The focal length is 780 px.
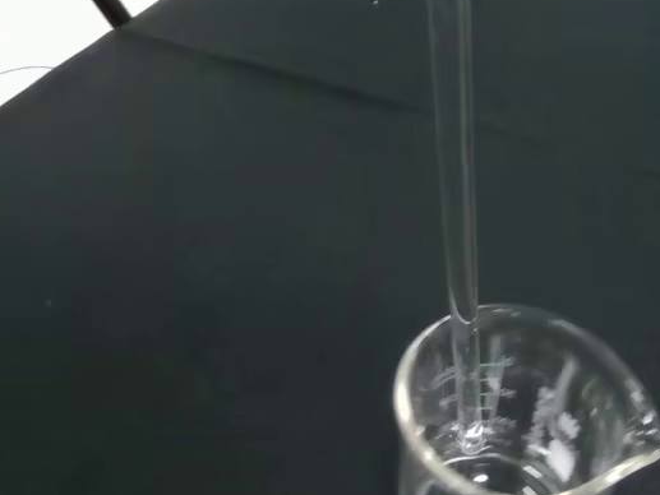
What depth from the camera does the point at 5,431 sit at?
1.110 feet

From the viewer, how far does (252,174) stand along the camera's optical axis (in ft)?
1.497

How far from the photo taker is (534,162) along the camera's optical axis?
0.452 metres

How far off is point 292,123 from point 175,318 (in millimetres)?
167

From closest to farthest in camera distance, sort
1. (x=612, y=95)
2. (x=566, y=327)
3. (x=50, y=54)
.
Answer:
(x=566, y=327)
(x=612, y=95)
(x=50, y=54)

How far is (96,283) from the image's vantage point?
15.67 inches

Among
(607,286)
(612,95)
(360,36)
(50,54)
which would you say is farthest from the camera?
(50,54)

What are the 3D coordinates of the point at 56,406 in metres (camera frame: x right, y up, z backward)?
(-0.120, -0.070, -0.346)

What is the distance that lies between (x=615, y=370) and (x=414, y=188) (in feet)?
0.731

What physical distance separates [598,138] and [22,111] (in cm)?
36.6

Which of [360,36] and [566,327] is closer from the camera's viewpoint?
[566,327]

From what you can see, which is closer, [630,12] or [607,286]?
[607,286]

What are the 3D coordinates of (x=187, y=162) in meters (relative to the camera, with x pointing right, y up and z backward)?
(-0.086, 0.051, -0.467)

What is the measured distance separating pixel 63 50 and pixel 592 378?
208.2cm

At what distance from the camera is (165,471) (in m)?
0.321

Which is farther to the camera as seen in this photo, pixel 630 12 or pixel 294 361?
pixel 630 12

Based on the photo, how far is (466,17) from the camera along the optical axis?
56.6 centimetres

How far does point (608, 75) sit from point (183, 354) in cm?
33.2

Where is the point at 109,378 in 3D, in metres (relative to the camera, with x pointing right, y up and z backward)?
(-0.100, -0.059, -0.356)

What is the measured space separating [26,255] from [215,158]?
0.398ft

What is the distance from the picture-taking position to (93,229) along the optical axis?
16.85 inches

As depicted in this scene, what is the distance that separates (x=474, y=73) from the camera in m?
0.522

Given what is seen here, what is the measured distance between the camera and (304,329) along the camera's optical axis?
0.370 meters
